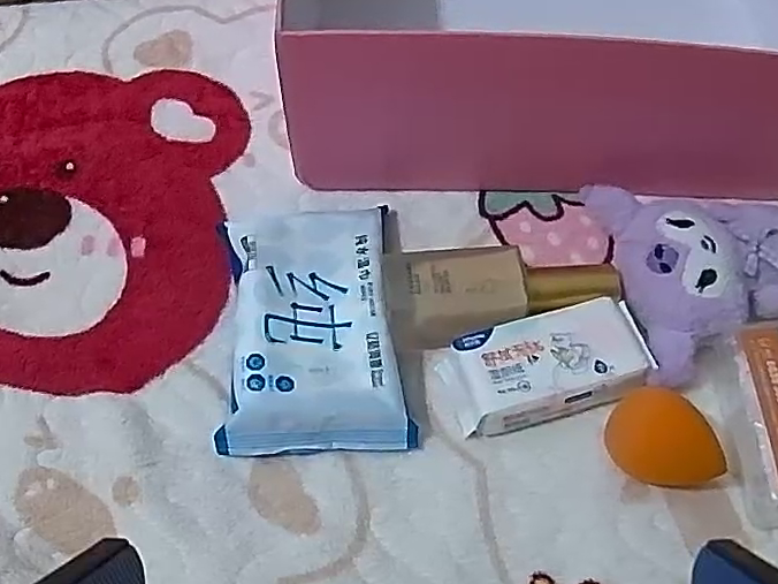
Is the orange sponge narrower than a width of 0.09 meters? Yes.
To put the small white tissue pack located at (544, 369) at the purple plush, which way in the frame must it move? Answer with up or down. up
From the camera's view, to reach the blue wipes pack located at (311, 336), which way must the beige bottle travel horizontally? left
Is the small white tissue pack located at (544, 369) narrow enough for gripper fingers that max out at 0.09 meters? Yes.
